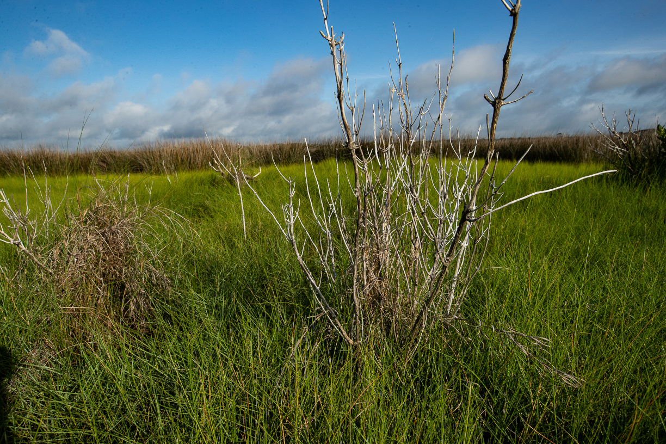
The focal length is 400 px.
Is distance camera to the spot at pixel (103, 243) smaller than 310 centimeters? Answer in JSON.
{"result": true}

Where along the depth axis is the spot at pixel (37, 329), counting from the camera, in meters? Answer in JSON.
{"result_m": 1.679}

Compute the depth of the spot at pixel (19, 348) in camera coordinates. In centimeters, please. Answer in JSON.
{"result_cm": 160.8}

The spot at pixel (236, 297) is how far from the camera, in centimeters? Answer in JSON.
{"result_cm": 190.0}

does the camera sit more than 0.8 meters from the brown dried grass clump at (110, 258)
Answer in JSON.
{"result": true}

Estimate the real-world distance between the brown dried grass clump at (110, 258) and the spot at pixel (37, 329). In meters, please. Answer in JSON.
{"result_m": 0.449}

